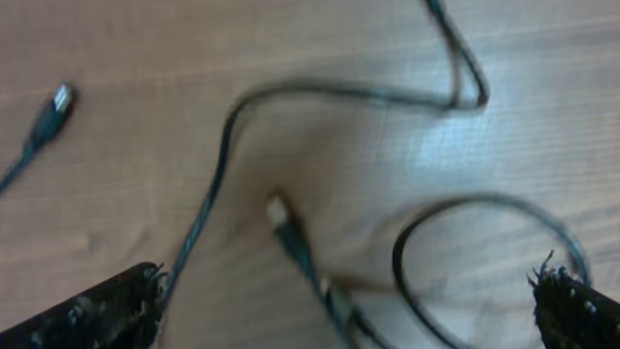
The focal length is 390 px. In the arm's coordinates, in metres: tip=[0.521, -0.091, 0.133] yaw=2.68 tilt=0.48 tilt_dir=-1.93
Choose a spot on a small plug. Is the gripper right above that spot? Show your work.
Small plug: pixel (57, 110)
Where the gripper would land: (366, 212)
Gap right in the picture: about -0.196 m
Gap up in the picture: about 0.061 m
Picture right, in the arm's axes = (cos(yaw), sin(yaw)) = (cos(2.68), sin(2.68)) = (-0.895, 0.445)
Picture up, in the arm's axes = (-sin(yaw), cos(yaw)) = (-0.445, -0.895)
Move = gap right * picture right + gap up * picture up = -0.196 * (-0.895, 0.445) + 0.061 * (-0.445, -0.895) = (0.148, -0.142) m
Target = tip + move = (0.521, -0.091) + (0.148, -0.142) = (0.669, -0.233) m
Length of the move = sqrt(0.148^2 + (-0.142)^2) = 0.205 m
Lined up (within 0.02 m)? 0.205 >= 0.02, so no
